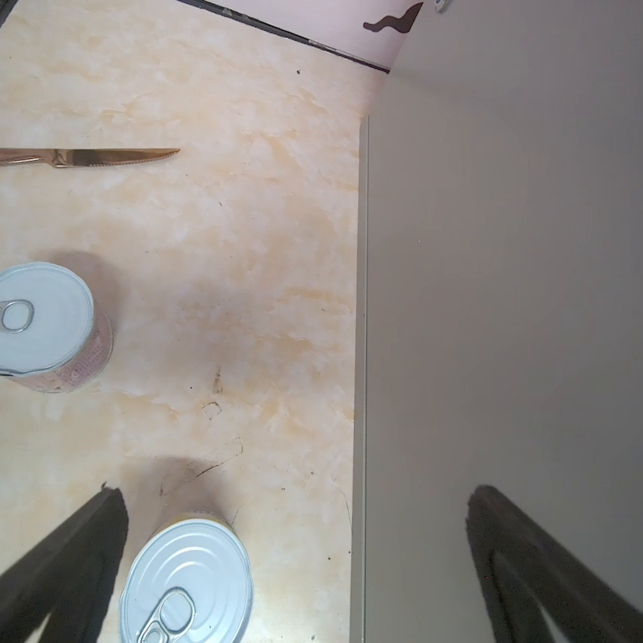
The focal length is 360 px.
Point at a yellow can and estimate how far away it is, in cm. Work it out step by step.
Position in the image: (187, 579)
Edges: (128, 576), (251, 576)
Apparent size = 251 − 128 = 123 px
Real size ≈ 7.0 cm
Distance = focal length × real size ÷ apparent size = 360 × 7.0 ÷ 123 = 20.5 cm
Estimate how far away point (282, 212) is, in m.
0.391
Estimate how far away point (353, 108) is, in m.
0.481
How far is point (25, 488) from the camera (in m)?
0.253
